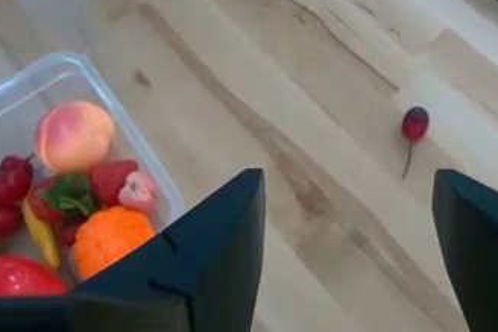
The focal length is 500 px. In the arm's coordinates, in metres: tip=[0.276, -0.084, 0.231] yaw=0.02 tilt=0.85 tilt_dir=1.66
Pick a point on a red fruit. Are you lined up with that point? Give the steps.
Red fruit: at (110, 175)
Spot straight below the gripper: (361, 309)
Gap right in the image ≈ -0.168 m
Gap up in the image ≈ 0.084 m
Image right, in the arm's axes = (cos(yaw), sin(yaw)) = (cos(0.02), sin(0.02)) = (1.000, 0.020)
Image up, in the arm's axes = (-sin(yaw), cos(yaw)) = (-0.020, 1.000)
Move = gap right × image right + gap up × image up = -0.168 × (1.000, 0.020) + 0.084 × (-0.020, 1.000) = (-0.170, 0.081) m
New position = tip + move = (0.276, -0.084) + (-0.170, 0.081) = (0.106, -0.003) m
Length of the move = √((-0.170)² + 0.081²) = 0.188 m
Lined up (within 0.02 m)? 0.188 ≥ 0.02, so no
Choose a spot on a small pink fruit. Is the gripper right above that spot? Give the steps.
Small pink fruit: at (76, 128)
Spot straight below the gripper: (361, 309)
Gap right in the image ≈ -0.192 m
Gap up in the image ≈ 0.114 m
Image right, in the arm's axes = (cos(yaw), sin(yaw)) = (cos(0.02), sin(0.02)) = (1.000, 0.020)
Image up, in the arm's axes = (-sin(yaw), cos(yaw)) = (-0.020, 1.000)
Move = gap right × image right + gap up × image up = -0.192 × (1.000, 0.020) + 0.114 × (-0.020, 1.000) = (-0.194, 0.110) m
New position = tip + move = (0.276, -0.084) + (-0.194, 0.110) = (0.082, 0.026) m
Length of the move = √((-0.194)² + 0.110²) = 0.223 m
Lined up (within 0.02 m)? 0.223 ≥ 0.02, so no
